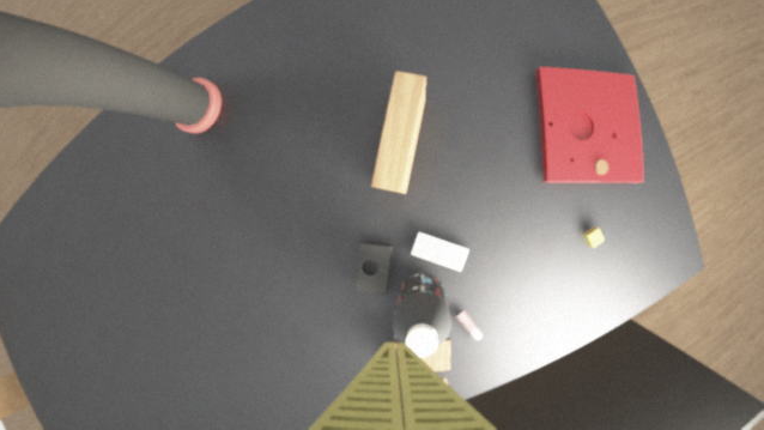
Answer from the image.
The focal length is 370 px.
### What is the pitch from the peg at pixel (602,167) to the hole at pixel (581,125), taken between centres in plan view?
roughly 6.6 cm

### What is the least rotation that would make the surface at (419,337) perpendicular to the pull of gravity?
roughly 1°

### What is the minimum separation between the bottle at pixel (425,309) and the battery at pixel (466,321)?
roughly 2.5 cm

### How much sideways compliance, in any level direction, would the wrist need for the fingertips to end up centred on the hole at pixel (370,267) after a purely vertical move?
roughly 6.2 cm

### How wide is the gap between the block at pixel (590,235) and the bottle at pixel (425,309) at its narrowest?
roughly 22.1 cm

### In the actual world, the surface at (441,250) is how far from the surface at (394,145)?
roughly 16.9 cm

